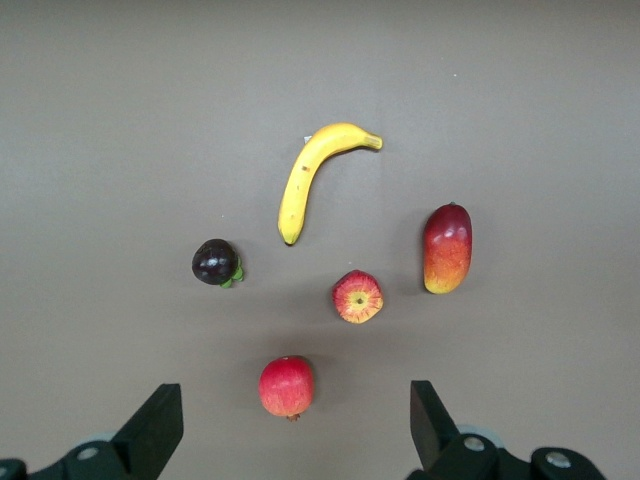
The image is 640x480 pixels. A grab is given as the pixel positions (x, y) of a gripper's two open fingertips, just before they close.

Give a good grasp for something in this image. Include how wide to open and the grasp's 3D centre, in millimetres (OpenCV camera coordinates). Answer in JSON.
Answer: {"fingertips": [[255, 376], [318, 392]], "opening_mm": 90, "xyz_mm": [-50, 195, 537]}

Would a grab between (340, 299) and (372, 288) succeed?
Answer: No

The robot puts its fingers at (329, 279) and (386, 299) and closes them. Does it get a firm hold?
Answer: Yes

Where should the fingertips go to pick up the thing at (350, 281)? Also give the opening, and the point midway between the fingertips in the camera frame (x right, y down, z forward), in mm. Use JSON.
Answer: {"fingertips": [[326, 303], [386, 285]], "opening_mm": 84, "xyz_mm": [45, 67, 524]}

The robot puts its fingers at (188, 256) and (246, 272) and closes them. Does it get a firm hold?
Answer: Yes

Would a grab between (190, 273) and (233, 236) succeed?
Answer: Yes

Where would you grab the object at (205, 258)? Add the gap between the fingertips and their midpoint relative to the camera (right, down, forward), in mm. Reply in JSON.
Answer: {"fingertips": [[203, 235], [232, 289]], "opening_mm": 85, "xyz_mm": [-145, 25, 533]}

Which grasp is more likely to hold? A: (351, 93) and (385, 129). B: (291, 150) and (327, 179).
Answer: B

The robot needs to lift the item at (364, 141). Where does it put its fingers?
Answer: [[293, 153], [322, 181]]

